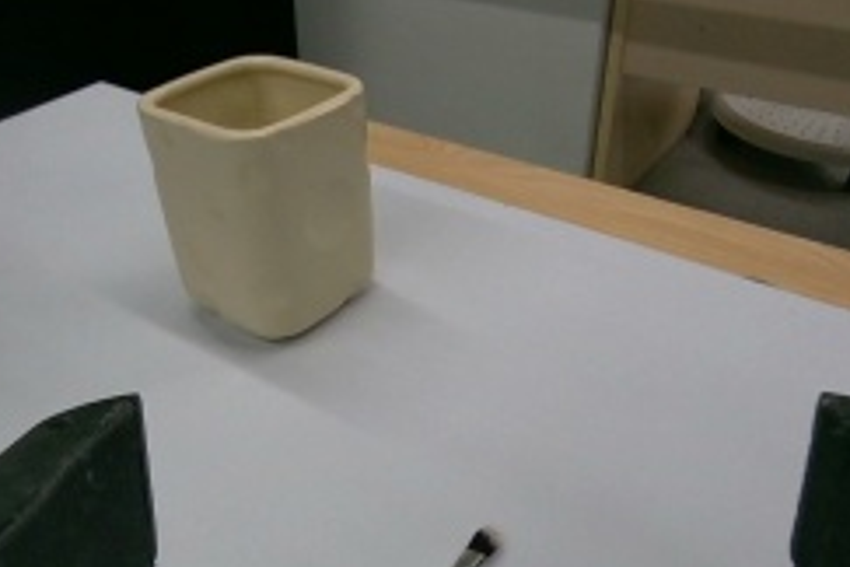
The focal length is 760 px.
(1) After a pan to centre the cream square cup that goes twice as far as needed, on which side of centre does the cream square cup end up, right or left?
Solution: right
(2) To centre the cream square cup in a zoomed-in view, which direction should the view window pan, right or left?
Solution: left
